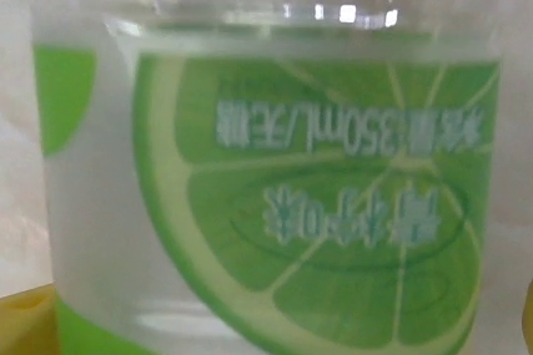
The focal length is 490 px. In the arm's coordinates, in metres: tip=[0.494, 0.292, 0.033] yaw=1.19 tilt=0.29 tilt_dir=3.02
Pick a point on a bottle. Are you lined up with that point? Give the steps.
Bottle: pixel (276, 188)
Spot straight below the gripper: (321, 258)
Error right in the picture ≈ -0.001 m
Error up in the picture ≈ 0.033 m
Picture right, in the arm's axes = (cos(yaw), sin(yaw)) = (cos(1.19), sin(1.19)) = (0.372, 0.928)
Picture up, in the arm's axes = (-sin(yaw), cos(yaw)) = (-0.928, 0.372)
Move = error right × picture right + error up × picture up = -0.001 × (0.372, 0.928) + 0.033 × (-0.928, 0.372) = (-0.031, 0.011) m
Target = tip + move = (0.494, 0.292) + (-0.031, 0.011) = (0.463, 0.303) m
Length of the move = √((-0.031)² + 0.011²) = 0.033 m
Lined up (within 0.02 m)? 0.033 ≥ 0.02, so no
